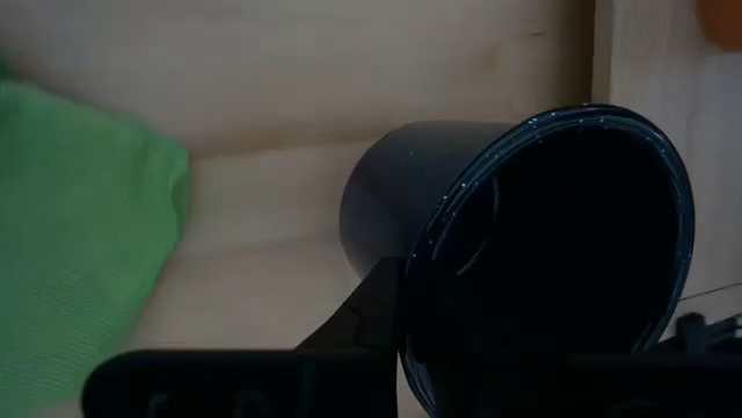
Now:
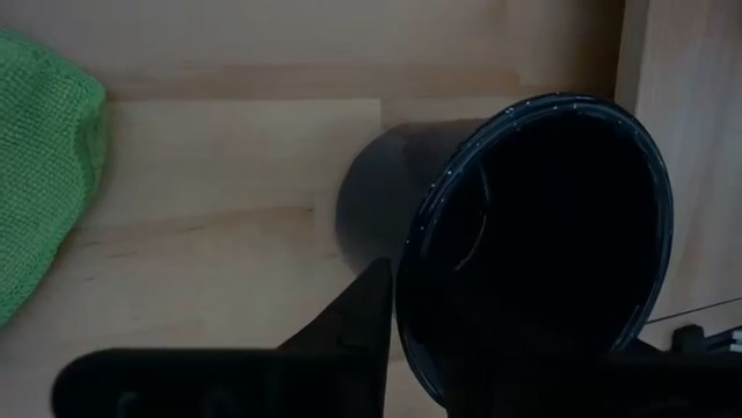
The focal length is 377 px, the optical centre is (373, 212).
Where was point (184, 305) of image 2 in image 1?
[250, 316]
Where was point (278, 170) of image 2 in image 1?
[318, 202]
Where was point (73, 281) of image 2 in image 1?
[167, 301]
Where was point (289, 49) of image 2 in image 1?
[321, 105]
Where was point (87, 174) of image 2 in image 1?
[177, 219]
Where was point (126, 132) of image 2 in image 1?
[202, 183]
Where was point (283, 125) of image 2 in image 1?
[320, 166]
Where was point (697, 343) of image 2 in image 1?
[698, 331]
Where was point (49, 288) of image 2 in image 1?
[150, 307]
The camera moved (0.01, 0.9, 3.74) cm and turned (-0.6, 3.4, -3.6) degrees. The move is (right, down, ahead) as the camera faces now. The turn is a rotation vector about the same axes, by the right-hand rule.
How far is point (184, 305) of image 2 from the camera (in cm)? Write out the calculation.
In image 1: (250, 316)
Lens distortion: small
Corrected for the turn = (250, 316) rotated by (0.6, -3.4, 3.6) degrees = (219, 305)
Shift in x = 219 - 184 = 35 px
Pixels from centre = 219 - 373 = -154 px
Depth = (focal length * move right - pixels from centre * move ahead) / shift = (377 * 0.01 - (-154) * 3.74) / 35 = (3.77 - (-575.96)) / 35 = 579.73 / 35 = 16.6 cm
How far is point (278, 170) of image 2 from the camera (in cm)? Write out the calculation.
In image 1: (318, 202)
Lens distortion: small
Corrected for the turn = (318, 202) rotated by (0.6, -3.4, 3.6) degrees = (296, 194)
Shift in y = 194 - 170 = 24 px
Pixels from centre = 194 - 212 = -18 px
Depth = (focal length * move down - pixels from centre * move ahead) / shift = (377 * 0.9 - (-18) * 3.74) / 24 = (339.3 - (-67.32)) / 24 = 406.62 / 24 = 16.9 cm
